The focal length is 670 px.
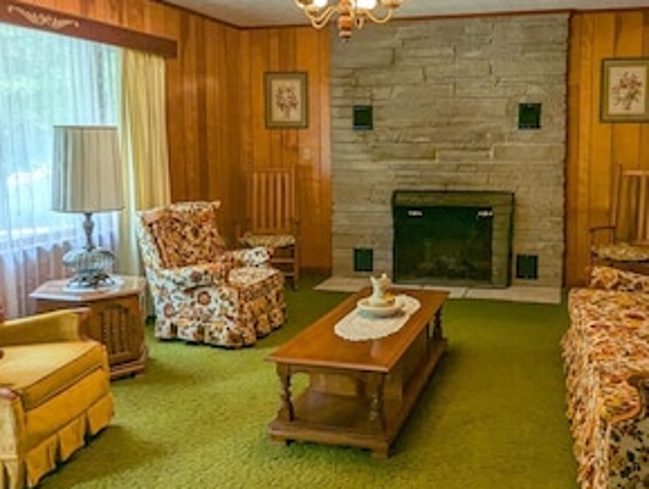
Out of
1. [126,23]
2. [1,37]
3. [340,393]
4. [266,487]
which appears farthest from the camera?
[126,23]

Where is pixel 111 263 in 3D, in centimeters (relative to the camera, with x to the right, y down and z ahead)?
(-128, 10, 425)

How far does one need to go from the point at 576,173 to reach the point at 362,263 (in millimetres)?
2248

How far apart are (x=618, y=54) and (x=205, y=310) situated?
4.22m

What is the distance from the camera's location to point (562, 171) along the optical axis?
233 inches

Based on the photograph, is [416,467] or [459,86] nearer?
[416,467]

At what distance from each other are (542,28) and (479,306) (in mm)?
2587

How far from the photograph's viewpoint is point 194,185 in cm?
623

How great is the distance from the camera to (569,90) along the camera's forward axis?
588 cm

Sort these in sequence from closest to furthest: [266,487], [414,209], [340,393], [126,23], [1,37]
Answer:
1. [266,487]
2. [340,393]
3. [1,37]
4. [126,23]
5. [414,209]

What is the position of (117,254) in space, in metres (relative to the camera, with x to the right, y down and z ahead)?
(-1.53, 0.06, 5.24)

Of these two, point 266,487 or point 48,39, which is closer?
point 266,487

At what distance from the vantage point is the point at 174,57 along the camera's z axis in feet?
18.6

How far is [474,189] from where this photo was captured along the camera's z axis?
618 cm

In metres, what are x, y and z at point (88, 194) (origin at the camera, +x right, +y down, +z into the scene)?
(-1.30, -0.30, 3.86)

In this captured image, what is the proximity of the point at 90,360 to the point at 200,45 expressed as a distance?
3.84 m

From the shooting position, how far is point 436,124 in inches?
245

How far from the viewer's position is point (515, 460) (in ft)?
9.51

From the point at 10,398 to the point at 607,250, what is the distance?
4.13m

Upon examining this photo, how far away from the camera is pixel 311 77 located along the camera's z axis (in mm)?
6730

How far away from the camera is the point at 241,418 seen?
348 centimetres

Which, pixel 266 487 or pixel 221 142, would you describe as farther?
pixel 221 142

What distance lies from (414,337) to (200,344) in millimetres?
1871
